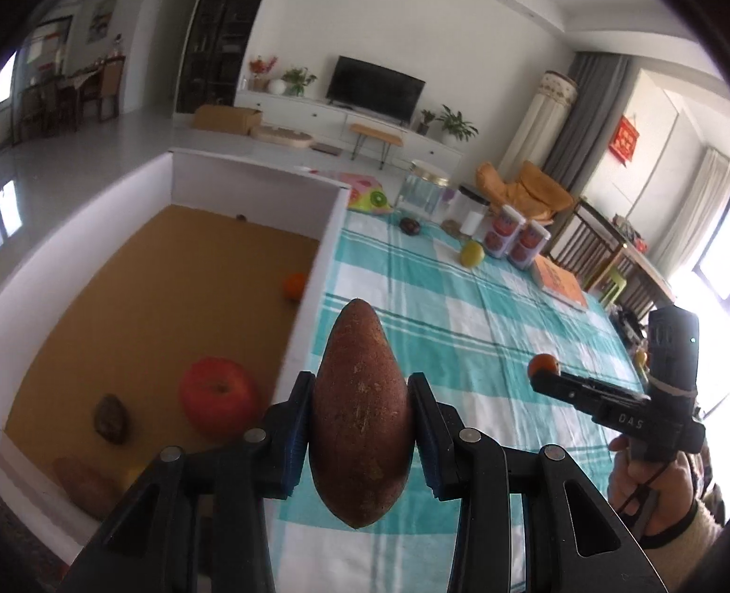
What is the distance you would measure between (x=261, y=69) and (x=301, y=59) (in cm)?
41.1

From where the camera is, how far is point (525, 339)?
0.459 m

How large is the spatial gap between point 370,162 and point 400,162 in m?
0.319

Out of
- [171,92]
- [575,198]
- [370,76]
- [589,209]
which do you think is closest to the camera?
[589,209]

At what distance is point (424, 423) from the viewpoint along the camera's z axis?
8.6 cm

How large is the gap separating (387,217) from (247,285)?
0.365 metres

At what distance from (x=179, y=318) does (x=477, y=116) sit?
3092mm

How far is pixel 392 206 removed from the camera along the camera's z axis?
604mm

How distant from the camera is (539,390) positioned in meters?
0.207

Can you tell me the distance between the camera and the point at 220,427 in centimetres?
17.6

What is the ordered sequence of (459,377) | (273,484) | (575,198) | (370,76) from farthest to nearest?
(370,76)
(575,198)
(459,377)
(273,484)

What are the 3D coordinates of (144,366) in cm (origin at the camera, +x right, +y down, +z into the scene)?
(-21.0, 6.5, 21.2)

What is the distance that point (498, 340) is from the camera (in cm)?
42.7

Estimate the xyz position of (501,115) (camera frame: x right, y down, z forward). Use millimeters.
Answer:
(1391, -1856, 2314)

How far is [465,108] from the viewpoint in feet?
7.640

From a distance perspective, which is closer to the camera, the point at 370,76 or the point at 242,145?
the point at 242,145

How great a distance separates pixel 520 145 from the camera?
7.469 ft

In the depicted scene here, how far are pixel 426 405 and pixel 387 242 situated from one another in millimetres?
454

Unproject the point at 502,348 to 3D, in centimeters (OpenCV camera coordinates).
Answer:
(21.7, 8.0, 41.6)

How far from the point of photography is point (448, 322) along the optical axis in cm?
42.0

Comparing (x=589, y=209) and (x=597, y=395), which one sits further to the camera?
(x=589, y=209)

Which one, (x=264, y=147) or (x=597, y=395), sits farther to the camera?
(x=264, y=147)

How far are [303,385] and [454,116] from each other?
3001mm
